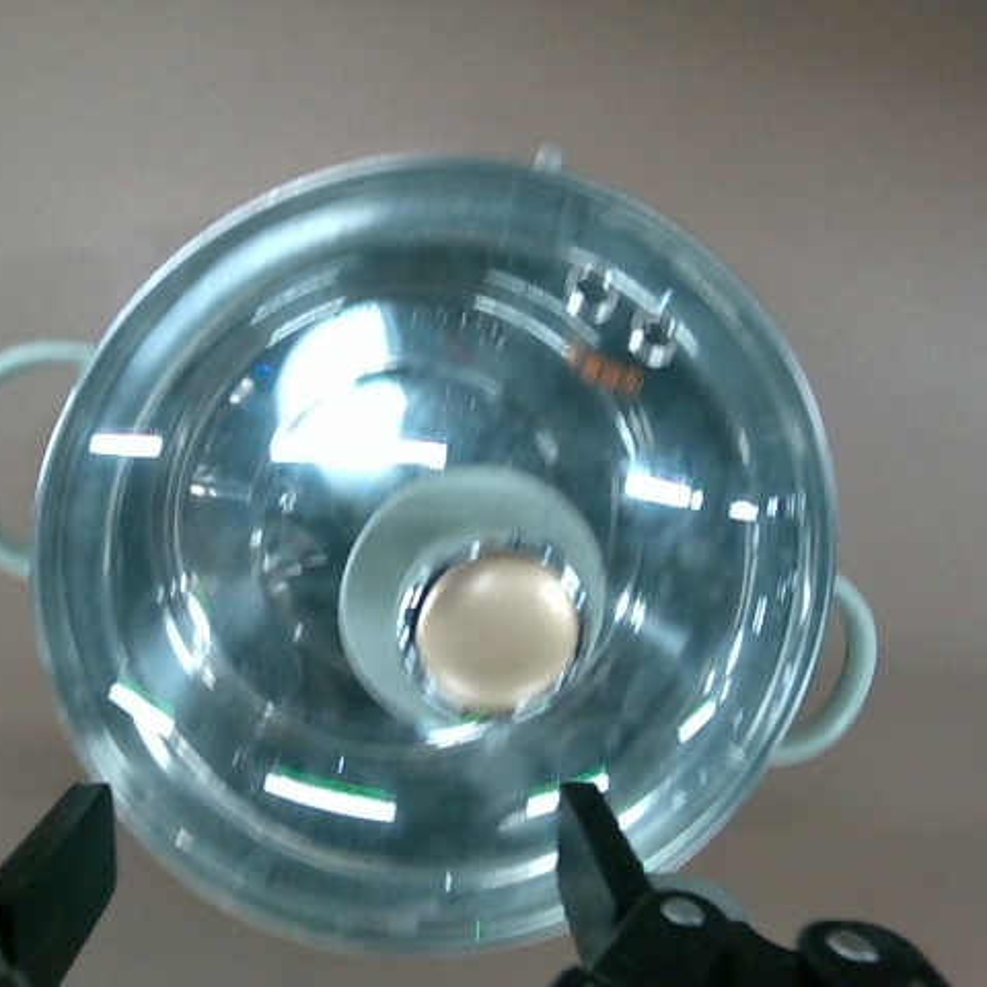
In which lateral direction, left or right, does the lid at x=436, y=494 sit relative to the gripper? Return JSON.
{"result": "right"}
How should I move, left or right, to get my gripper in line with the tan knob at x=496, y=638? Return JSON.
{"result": "right"}
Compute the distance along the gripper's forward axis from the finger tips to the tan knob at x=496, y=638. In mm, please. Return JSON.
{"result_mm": 25}
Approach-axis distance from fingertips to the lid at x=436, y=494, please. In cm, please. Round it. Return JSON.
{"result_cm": 5}
